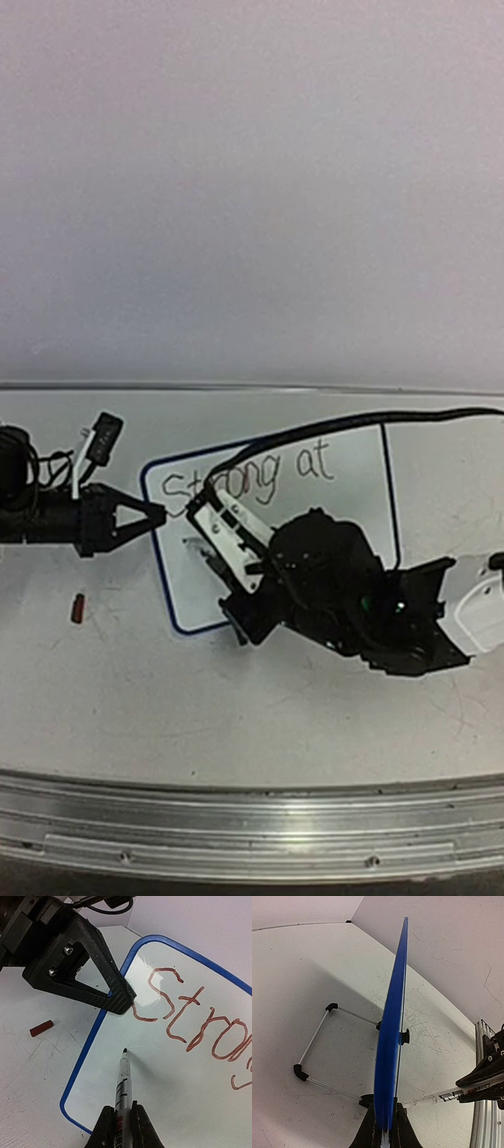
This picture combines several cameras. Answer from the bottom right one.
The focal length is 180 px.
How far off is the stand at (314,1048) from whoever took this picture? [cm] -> 26.5 centimetres.
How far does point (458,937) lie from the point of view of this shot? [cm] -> 59.5 centimetres.
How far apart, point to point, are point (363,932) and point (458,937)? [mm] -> 401 millimetres.
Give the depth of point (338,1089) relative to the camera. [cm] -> 24.2 centimetres.
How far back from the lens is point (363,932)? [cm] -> 71.5 centimetres.
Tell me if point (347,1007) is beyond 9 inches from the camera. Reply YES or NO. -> YES.
